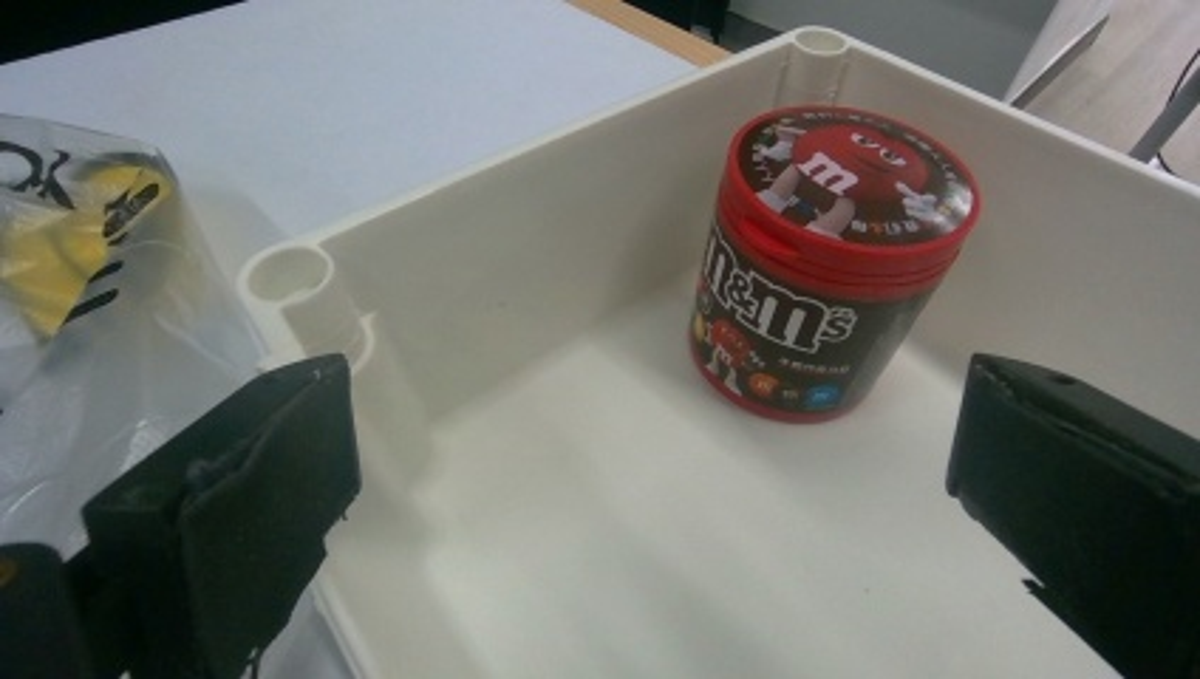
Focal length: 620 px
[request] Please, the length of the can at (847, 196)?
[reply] It's 93 mm long.
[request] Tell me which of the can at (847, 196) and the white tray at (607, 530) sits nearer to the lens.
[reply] The can is closest.
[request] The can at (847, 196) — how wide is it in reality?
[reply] Roughly 58 mm.
